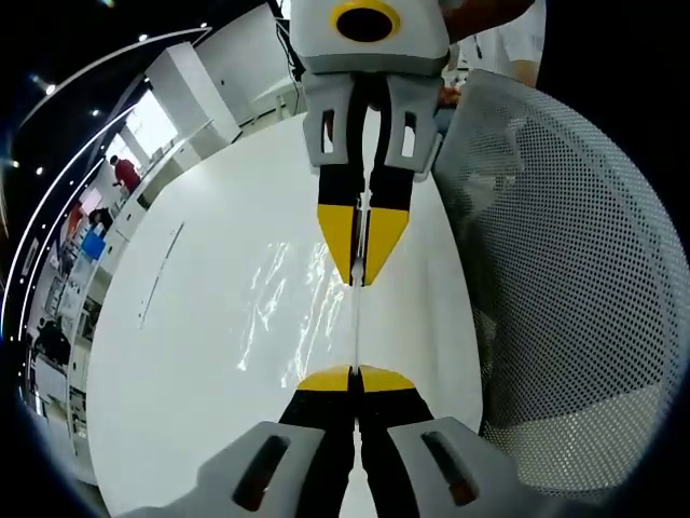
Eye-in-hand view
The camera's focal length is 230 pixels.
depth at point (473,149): 0.213 m
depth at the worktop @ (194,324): 0.275 m
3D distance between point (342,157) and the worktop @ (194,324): 0.317 m
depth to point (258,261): 0.303 m
